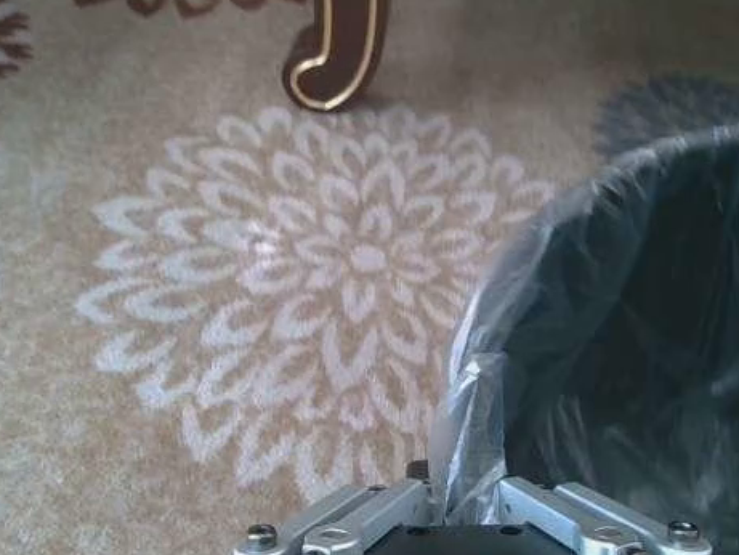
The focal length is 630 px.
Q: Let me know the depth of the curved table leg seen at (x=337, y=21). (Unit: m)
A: 0.599 m
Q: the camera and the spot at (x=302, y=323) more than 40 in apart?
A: no
